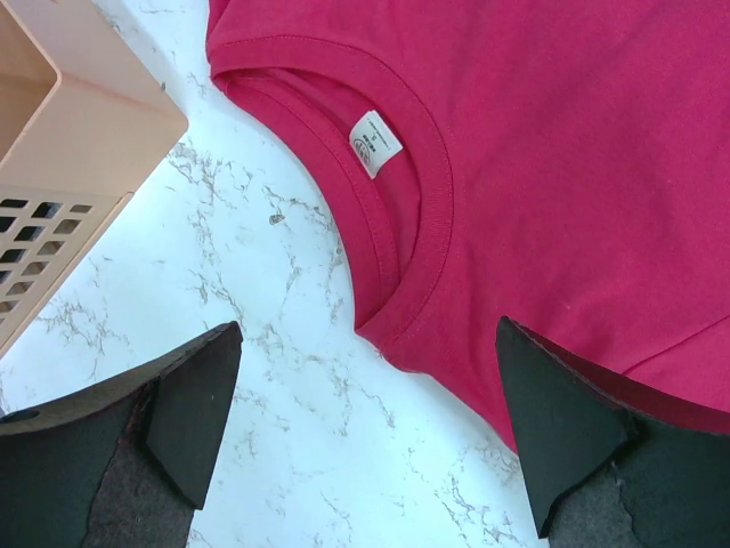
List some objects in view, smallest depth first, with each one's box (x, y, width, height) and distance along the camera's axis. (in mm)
1. red shirt: [208, 0, 522, 448], 220 mm
2. beige plastic basket: [0, 0, 187, 355], 230 mm

